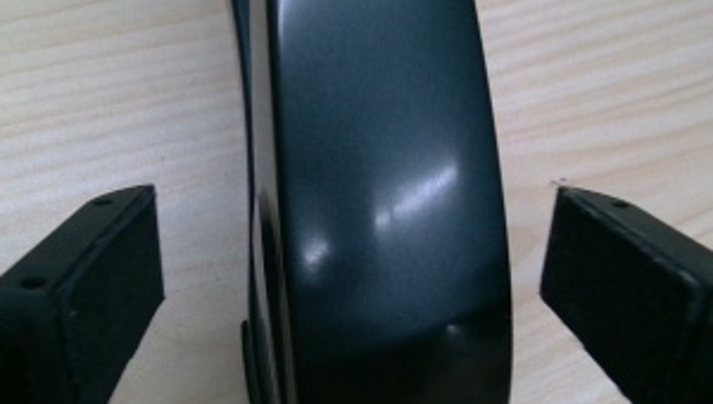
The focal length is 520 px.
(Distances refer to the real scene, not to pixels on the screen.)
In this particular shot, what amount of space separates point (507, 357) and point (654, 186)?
12.1 cm

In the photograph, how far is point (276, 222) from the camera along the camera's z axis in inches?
3.31

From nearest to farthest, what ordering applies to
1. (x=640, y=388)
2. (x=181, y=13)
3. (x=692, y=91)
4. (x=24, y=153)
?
(x=640, y=388) → (x=24, y=153) → (x=181, y=13) → (x=692, y=91)

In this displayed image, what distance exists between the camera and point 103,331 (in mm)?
74

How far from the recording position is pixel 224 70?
163 millimetres

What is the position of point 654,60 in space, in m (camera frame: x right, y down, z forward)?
(0.110, -0.052, 0.199)

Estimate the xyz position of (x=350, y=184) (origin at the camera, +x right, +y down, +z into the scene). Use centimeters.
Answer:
(-0.1, -0.3, 8.3)

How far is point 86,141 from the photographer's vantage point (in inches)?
5.80

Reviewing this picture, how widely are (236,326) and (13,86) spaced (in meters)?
0.10

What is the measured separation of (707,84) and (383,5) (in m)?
0.17

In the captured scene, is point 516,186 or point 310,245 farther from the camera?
point 516,186

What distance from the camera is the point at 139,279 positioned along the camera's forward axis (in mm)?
89

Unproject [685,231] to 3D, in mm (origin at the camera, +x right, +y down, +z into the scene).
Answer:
(109, 10, 178)

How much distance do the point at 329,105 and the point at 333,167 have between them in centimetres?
1.0

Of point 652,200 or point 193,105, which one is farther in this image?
point 652,200

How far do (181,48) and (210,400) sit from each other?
0.11 metres

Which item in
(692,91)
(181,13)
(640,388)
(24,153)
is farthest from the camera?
(692,91)

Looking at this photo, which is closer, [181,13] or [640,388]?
[640,388]

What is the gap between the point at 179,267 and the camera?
141mm

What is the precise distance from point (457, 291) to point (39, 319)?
0.06m

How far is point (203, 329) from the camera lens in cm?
13.7

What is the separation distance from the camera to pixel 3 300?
61 mm

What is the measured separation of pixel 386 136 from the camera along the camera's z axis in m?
0.09
